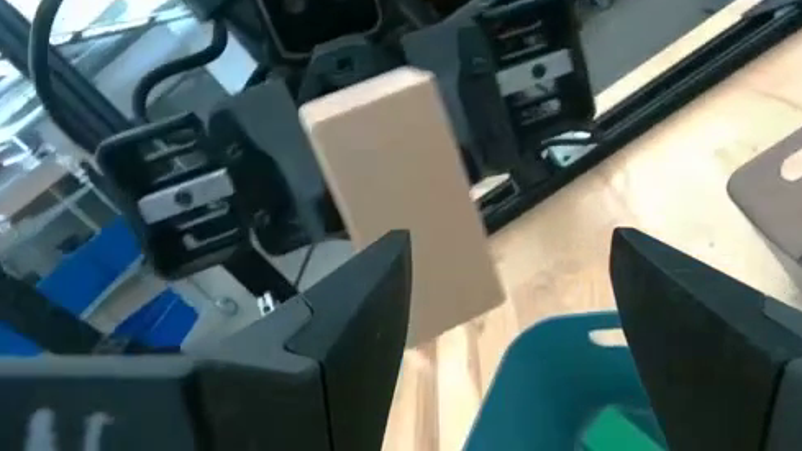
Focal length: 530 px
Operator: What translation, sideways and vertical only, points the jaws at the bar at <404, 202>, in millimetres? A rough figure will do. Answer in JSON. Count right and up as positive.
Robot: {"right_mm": -23, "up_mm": 3}
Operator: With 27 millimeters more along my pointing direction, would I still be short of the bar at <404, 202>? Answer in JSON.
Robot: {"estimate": false}
